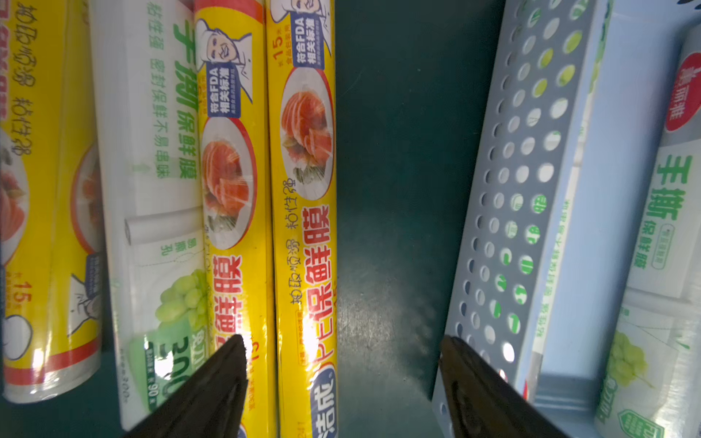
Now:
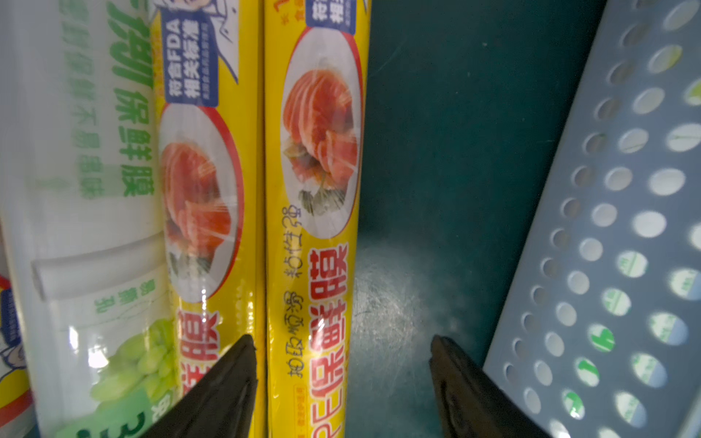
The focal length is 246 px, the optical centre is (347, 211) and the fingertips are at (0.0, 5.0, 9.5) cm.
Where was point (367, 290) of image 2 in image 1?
[350, 254]
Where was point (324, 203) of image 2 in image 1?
[310, 175]
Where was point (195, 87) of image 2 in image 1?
[227, 106]
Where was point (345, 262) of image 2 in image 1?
[328, 218]
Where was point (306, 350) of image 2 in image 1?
[303, 282]
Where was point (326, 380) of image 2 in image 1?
[319, 307]
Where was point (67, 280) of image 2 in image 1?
[145, 231]
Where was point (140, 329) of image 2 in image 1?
[186, 272]
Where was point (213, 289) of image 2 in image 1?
[237, 239]
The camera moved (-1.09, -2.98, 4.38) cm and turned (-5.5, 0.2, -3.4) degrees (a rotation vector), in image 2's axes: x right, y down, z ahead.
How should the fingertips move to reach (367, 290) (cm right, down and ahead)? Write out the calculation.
Match in image 1: (350, 254)
Lens distortion: small
With the camera's turn undone = (350, 254) rotated by (5.5, -0.2, 3.4) degrees = (347, 230)
Disparity in y = 230 - 290 = -60 px
Pixels from centre = 230 - 211 = 19 px
Depth = (focal length · move down - pixels from centre · move ahead) / disparity = (246 · (-2.98) - 19 · 4.38) / (-60) = (-733.08 - 83.22) / (-60) = -816.3 / (-60) = 13.6 cm
Right of the camera ≈ 1.1 cm
Down from the camera ≈ 4.1 cm
Offset = (right, down, depth) - fingertips = (1.1, 4.1, 13.6) - (0.0, 5.0, 9.5) = (1.1, -0.9, 4.1) cm
Between the fingers? no
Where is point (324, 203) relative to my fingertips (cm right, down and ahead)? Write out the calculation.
Match in image 1: (310, 175)
Lens distortion: small
With the camera's turn undone = (310, 175) rotated by (5.5, -0.2, 3.4) degrees = (311, 148)
Disparity in y = 148 - 203 = -55 px
Pixels from centre = 148 - 211 = -63 px
Depth = (focal length · move down - pixels from centre · move ahead) / disparity = (246 · (-2.98) - (-63) · 4.38) / (-55) = (-733.08 - (-275.94)) / (-55) = -457.14 / (-55) = 8.3 cm
Right of the camera = (x - centre x) · depth / focal length = (324 - 347) · 8.3 / 246 = -0.8 cm
Down from the camera = (y - centre y) · depth / focal length = (203 - 211) · 8.3 / 246 = -0.3 cm
Offset = (right, down, depth) - fingertips = (-0.8, -0.3, 8.3) - (0.0, 5.0, 9.5) = (-0.8, -5.3, -1.2) cm
Between the fingers? no
